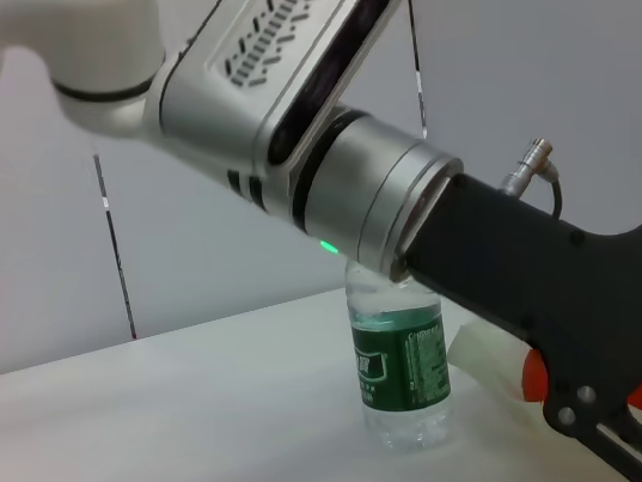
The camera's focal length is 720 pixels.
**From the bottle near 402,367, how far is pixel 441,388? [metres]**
Approximately 0.032 metres.

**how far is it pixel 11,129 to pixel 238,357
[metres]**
It's about 0.345 metres.

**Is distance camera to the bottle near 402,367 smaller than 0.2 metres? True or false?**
False.

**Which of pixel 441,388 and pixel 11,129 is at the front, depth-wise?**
It's pixel 441,388.

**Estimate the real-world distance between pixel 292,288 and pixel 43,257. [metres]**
0.291 metres

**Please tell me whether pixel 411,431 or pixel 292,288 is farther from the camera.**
Farther: pixel 292,288

